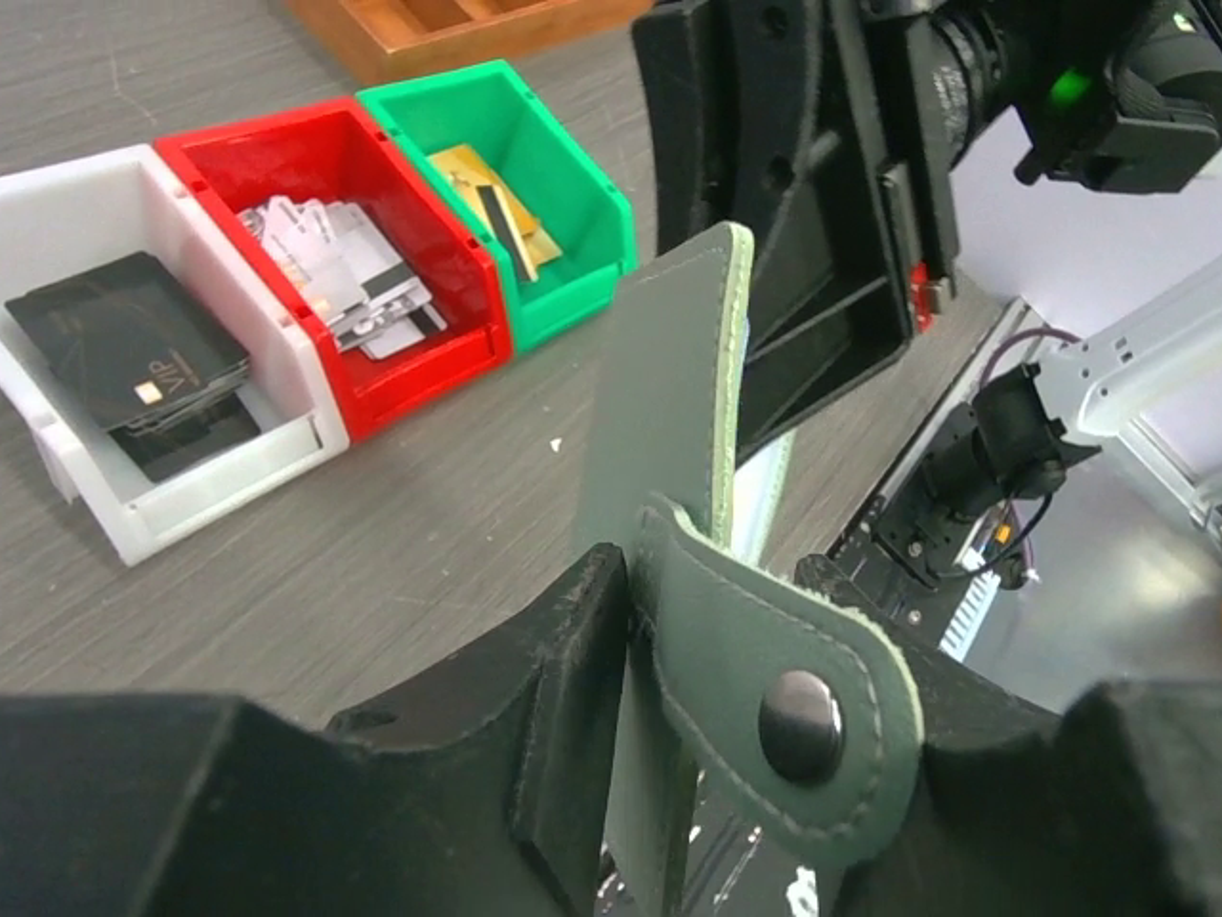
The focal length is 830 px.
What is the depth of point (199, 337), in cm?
44.2
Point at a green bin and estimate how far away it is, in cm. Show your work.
Pixel: (474, 106)
Opposite edges: (444, 73), (595, 312)
Apparent size = √((595 − 444)² + (312 − 73)²) = 283 px
True size ≈ 18.5 cm
Depth = focal length × true size / apparent size = 830 × 18.5 / 283 = 54.3 cm
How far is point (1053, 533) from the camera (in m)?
0.754
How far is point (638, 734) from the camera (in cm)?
12.9
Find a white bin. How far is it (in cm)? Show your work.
Pixel: (8, 234)
Opposite edges: (18, 412), (228, 241)
Apparent size = √((228 − 18)² + (412 − 241)²) = 271 px
True size ≈ 12.7 cm
Depth = focal length × true size / apparent size = 830 × 12.7 / 271 = 38.9 cm
